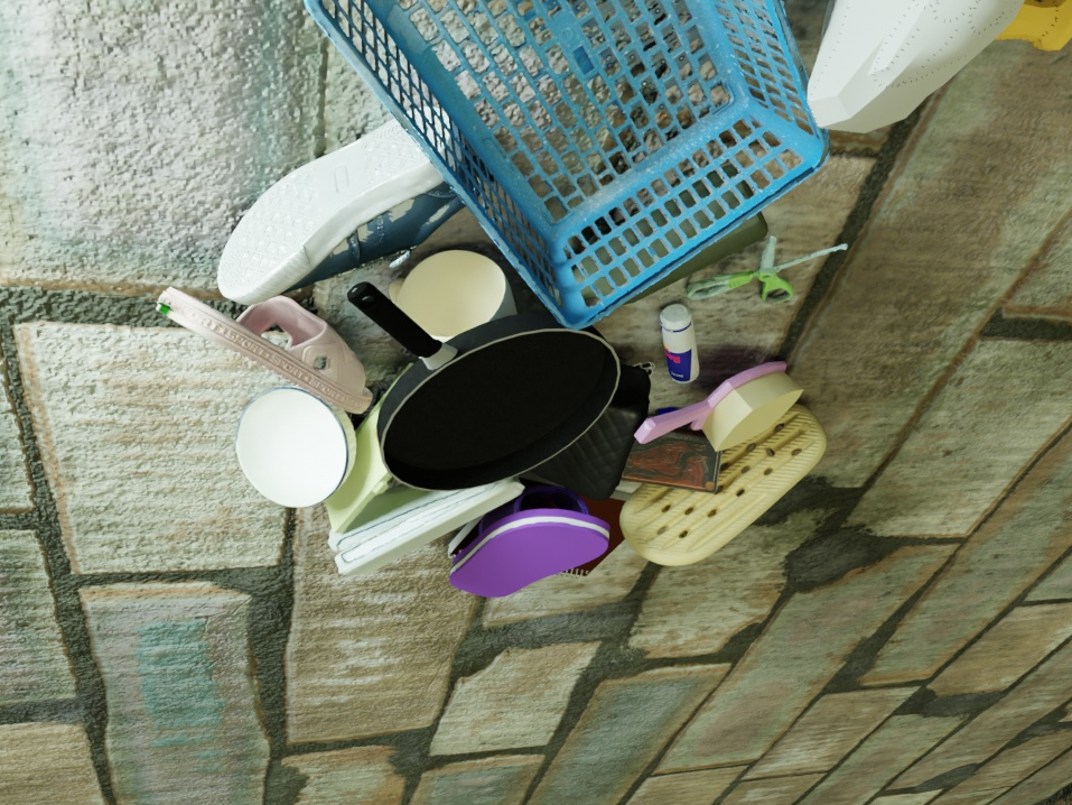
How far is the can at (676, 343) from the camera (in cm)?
104.7
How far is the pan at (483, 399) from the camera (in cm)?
85.7
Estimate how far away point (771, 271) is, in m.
0.949
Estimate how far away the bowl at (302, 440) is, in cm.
100.4
